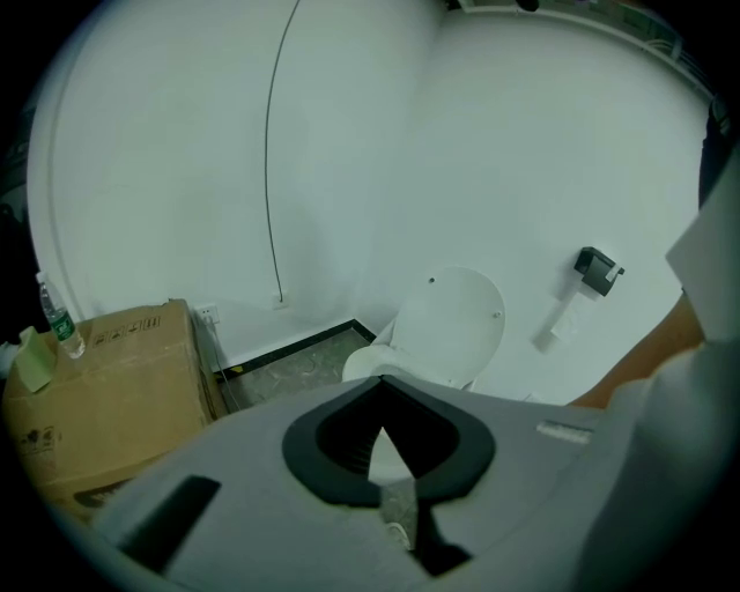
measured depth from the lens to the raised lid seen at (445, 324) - 0.573 metres
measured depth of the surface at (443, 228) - 0.787 metres
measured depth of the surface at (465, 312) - 0.537 metres
